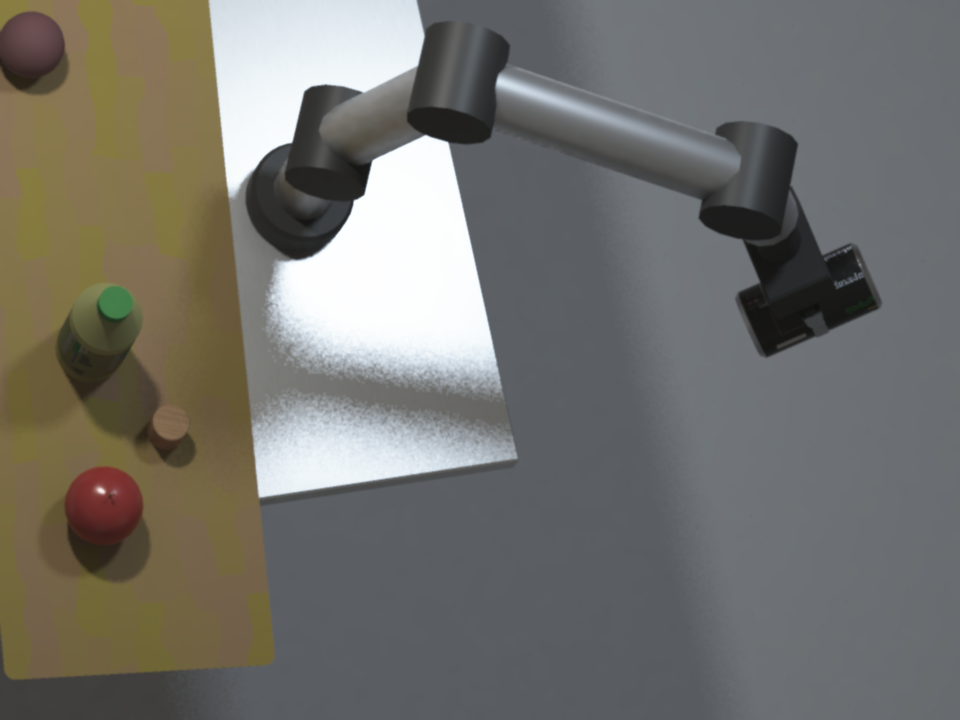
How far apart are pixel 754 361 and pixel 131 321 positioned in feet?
4.318

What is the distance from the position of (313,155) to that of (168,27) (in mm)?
287

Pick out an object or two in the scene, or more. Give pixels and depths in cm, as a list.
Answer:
- bottle (98,332): 382.5 cm
- ball (31,44): 394.6 cm

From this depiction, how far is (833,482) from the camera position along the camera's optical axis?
497.3 centimetres

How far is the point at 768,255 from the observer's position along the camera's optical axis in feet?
12.720

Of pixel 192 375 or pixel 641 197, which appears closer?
pixel 192 375

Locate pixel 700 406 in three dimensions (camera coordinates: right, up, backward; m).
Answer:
(0.251, -0.053, -4.960)

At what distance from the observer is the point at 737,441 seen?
495.8 centimetres

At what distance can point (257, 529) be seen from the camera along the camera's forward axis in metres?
3.929

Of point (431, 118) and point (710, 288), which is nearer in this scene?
point (431, 118)

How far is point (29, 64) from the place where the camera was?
3953 millimetres

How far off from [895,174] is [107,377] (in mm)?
1453

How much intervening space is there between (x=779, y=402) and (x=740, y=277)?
0.153 m

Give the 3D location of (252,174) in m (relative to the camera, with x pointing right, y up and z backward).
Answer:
(-0.209, 0.170, -4.001)

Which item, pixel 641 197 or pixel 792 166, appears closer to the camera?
pixel 792 166

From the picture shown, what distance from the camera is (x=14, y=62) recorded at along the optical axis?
3955 mm

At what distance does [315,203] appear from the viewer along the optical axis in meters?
3.944

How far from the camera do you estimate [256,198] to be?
3984mm
